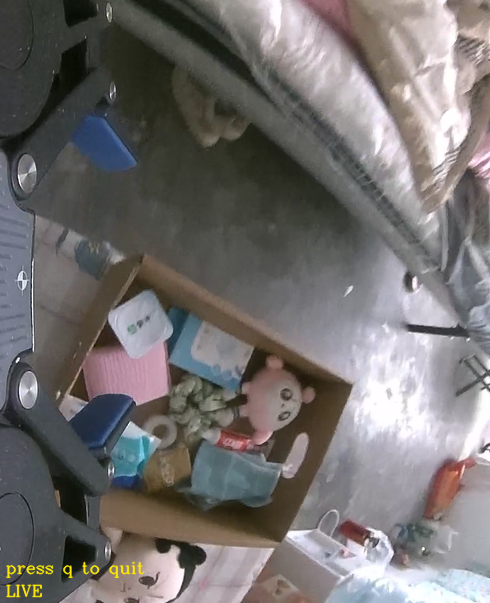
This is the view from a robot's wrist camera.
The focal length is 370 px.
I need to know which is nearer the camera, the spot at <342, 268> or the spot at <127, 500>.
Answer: the spot at <127, 500>
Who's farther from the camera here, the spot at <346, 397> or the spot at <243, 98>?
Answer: the spot at <243, 98>
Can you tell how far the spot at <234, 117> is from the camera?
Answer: 0.828m
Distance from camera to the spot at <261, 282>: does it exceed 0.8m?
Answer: yes
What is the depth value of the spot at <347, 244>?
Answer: 1.240m
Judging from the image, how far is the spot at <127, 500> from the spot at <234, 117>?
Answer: 0.833m
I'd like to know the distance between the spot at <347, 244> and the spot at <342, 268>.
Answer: 0.087m
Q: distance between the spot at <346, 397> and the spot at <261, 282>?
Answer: 0.572m
